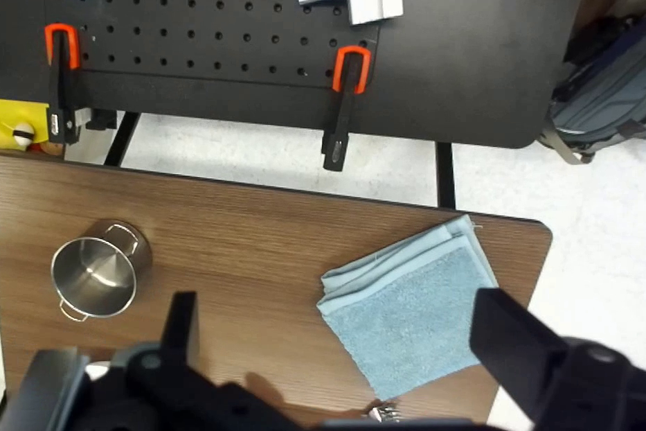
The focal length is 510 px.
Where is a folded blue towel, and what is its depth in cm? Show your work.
Location: (408, 312)
Endpoints: (341, 342), (495, 279)
Size in the image = √((495 - 341)² + (342 - 279)²) = 166 px
Physical size ≈ 17.4 cm
Depth = focal length × physical size / size in the image = 510 × 17.4 / 166 = 53.5 cm
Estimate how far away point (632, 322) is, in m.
1.273
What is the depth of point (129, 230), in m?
0.584
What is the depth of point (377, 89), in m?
0.465
